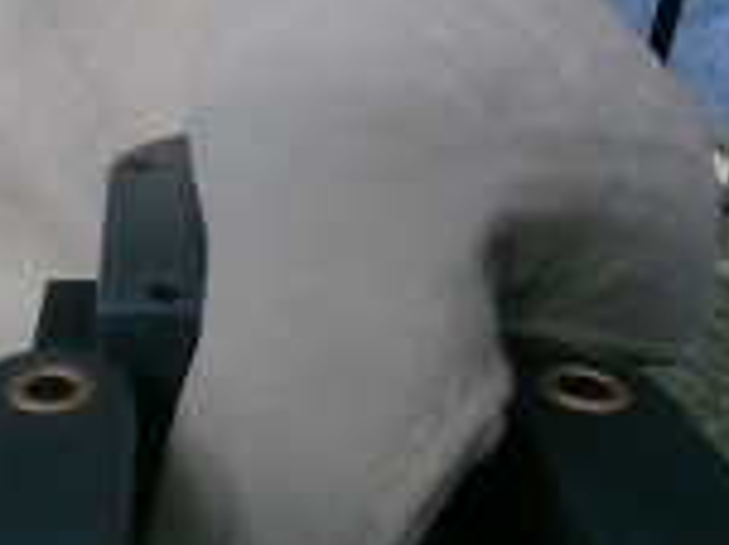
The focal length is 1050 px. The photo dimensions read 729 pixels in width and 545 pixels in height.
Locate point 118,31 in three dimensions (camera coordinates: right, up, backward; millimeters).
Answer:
(-32, 31, -131)

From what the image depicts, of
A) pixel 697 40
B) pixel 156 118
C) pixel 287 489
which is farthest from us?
pixel 697 40

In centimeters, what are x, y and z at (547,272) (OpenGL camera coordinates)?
(1.3, 0.0, -8.4)

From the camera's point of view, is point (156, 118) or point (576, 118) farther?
point (156, 118)

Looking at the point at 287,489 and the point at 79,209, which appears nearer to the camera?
the point at 287,489

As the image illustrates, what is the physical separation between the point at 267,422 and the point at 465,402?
13mm

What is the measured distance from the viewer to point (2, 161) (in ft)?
0.440

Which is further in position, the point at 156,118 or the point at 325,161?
the point at 156,118

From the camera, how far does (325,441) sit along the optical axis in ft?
0.234

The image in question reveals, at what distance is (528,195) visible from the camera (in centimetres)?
7.8

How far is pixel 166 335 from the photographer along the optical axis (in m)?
0.079

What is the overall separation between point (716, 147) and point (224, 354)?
18.6cm

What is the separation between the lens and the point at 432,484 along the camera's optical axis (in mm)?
70

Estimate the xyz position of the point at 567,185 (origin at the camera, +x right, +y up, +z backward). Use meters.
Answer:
(0.014, 0.006, -0.080)

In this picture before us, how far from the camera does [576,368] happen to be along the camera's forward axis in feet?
0.267

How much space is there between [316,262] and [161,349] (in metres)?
0.014

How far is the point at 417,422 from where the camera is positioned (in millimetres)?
71

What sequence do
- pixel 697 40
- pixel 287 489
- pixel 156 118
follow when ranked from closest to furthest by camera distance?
1. pixel 287 489
2. pixel 156 118
3. pixel 697 40

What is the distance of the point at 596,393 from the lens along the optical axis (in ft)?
0.265

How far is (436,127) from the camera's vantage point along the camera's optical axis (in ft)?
0.259

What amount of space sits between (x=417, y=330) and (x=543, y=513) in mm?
14
